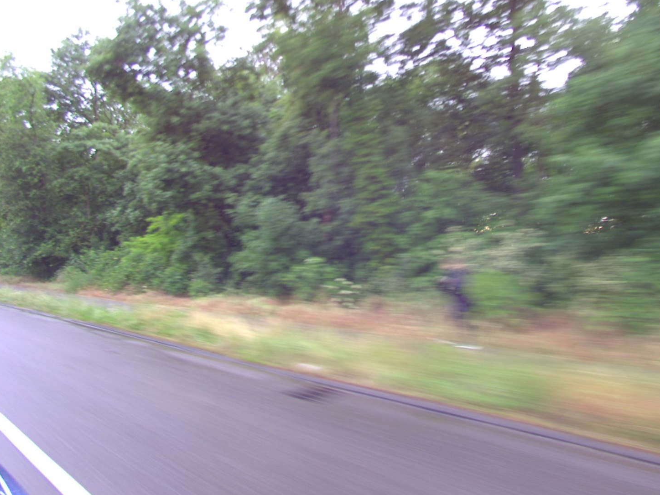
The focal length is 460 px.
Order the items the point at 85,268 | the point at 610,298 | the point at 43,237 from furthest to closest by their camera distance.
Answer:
the point at 43,237, the point at 85,268, the point at 610,298

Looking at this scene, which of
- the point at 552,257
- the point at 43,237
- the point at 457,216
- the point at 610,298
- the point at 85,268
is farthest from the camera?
the point at 43,237

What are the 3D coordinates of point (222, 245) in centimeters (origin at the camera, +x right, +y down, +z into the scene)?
(-515, -9, 2236)

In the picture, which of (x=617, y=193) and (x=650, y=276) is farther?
(x=617, y=193)

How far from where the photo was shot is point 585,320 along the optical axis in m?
8.64

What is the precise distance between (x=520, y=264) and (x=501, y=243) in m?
3.28

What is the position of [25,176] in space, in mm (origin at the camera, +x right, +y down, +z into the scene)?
(-22032, -4976, 34701)

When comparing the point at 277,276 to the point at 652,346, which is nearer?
the point at 652,346

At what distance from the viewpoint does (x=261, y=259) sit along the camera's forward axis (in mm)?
16873

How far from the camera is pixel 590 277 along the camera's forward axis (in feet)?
31.5

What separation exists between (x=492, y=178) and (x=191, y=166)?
49.4 ft

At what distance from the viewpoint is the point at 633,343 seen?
24.6ft

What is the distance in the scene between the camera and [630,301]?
8307 millimetres

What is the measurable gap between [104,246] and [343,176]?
76.7ft

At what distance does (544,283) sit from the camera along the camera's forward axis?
11.8 m

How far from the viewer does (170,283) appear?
20709 millimetres

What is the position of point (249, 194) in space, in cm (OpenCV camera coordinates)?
(-373, -242, 2157)

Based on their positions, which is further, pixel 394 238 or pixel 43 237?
pixel 43 237

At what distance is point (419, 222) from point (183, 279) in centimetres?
1128

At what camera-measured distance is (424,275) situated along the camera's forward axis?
48.9ft

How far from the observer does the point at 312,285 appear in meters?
14.7

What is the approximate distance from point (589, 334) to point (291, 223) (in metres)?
11.0

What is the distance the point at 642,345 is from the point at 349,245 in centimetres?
1139
